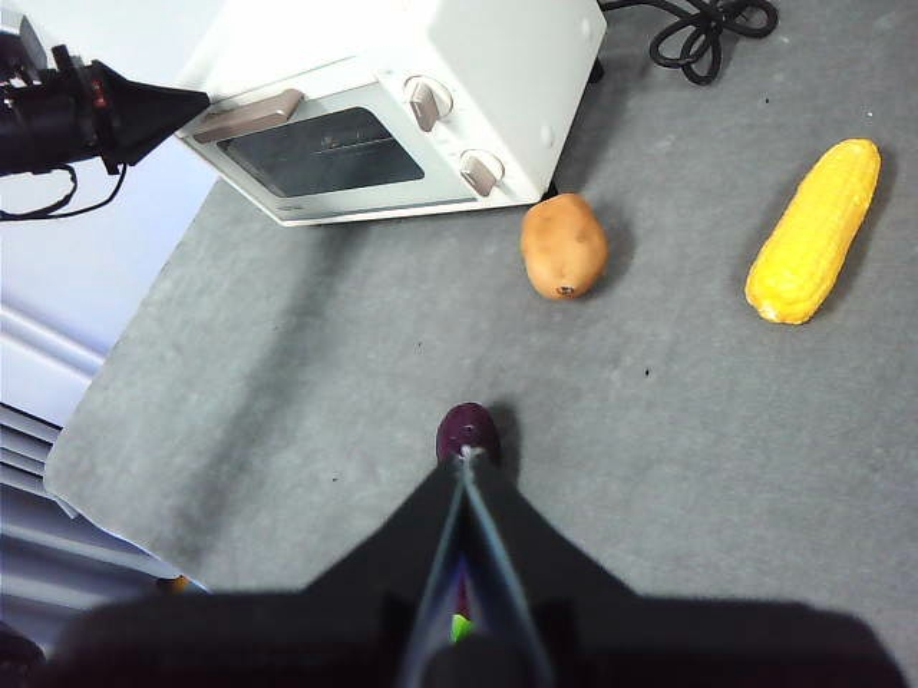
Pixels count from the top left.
Suppose a check flags an error unless the yellow fruit at (798,264) sits left of the gripper from the camera's view. Would the check pass? no
From the wrist camera's view, if the gripper slides right, is it moving toward or away from the yellow fruit at (798,264)? toward
